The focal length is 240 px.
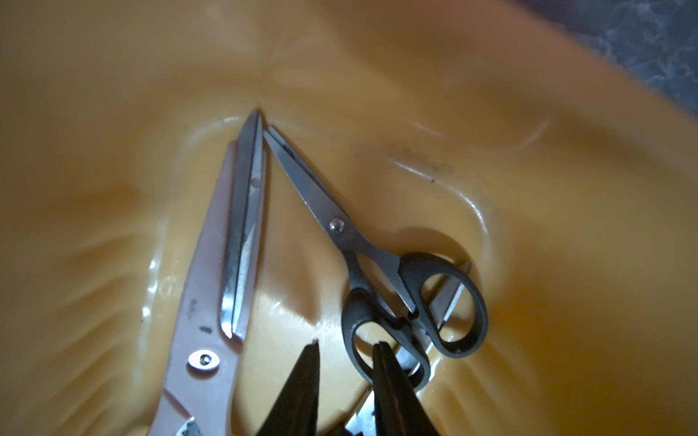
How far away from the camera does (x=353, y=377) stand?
0.119 metres

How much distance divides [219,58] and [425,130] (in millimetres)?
71

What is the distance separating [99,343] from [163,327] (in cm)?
2.0

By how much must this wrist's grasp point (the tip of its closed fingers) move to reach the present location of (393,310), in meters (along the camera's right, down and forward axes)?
(0.020, -0.012, 0.012)

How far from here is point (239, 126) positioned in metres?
0.084

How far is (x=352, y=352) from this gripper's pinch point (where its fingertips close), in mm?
15

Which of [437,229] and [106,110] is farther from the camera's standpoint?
[437,229]

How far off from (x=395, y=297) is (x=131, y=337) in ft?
0.369

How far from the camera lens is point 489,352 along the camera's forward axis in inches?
4.20

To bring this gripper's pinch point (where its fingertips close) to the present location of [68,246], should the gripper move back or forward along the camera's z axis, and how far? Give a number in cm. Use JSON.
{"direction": "back", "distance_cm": 2.6}

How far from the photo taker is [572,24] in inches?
3.42

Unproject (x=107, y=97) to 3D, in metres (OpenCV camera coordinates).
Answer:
(-0.063, -0.029, 0.064)

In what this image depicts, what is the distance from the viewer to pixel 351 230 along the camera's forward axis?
0.318 ft

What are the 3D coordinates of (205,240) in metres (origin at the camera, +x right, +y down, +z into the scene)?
(-0.049, 0.008, 0.085)

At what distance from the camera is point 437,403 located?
4.61 inches

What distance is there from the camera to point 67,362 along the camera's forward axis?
79 millimetres

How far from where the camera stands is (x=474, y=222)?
10.3cm

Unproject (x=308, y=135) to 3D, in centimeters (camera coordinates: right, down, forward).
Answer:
(-1.4, -2.7, 8.8)

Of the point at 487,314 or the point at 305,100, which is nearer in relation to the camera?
the point at 305,100

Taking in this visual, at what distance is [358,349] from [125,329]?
0.319 feet

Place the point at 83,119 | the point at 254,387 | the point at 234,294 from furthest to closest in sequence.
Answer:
1. the point at 254,387
2. the point at 234,294
3. the point at 83,119

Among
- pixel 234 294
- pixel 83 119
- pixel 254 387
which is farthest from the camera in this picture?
pixel 254 387

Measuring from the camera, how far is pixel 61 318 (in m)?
0.073

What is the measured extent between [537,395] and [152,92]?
0.159m

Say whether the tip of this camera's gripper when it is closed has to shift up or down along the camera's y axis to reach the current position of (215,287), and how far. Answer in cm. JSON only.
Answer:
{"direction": "up", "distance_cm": 2.6}

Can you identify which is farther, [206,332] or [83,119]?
[206,332]
